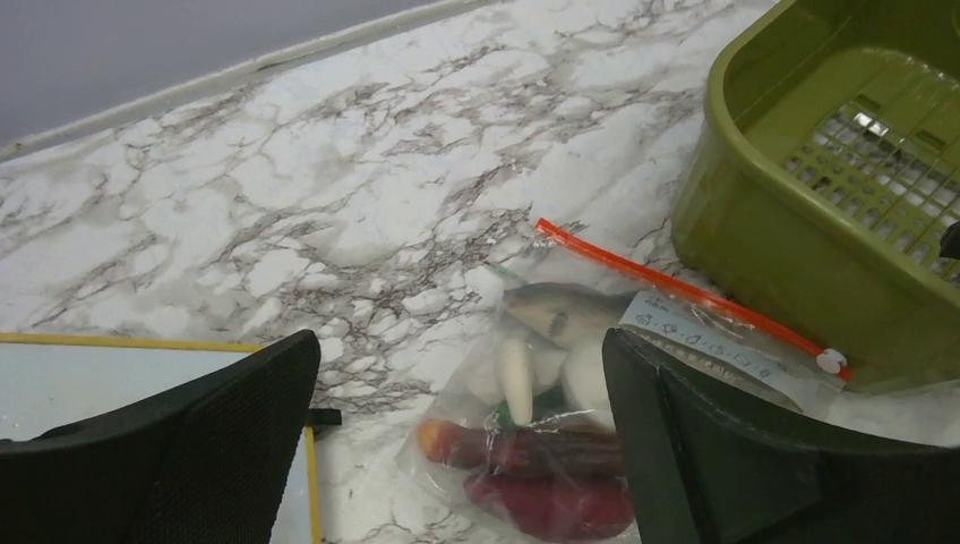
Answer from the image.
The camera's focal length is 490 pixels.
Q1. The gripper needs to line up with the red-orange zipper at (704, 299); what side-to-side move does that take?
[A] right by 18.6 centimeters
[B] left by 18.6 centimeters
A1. A

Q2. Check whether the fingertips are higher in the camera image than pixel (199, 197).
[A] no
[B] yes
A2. A

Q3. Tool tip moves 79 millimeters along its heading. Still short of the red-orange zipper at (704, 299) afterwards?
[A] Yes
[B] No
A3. A

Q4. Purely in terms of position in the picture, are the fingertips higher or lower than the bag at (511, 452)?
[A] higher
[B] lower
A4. A

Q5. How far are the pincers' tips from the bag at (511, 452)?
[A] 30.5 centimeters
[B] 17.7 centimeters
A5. B

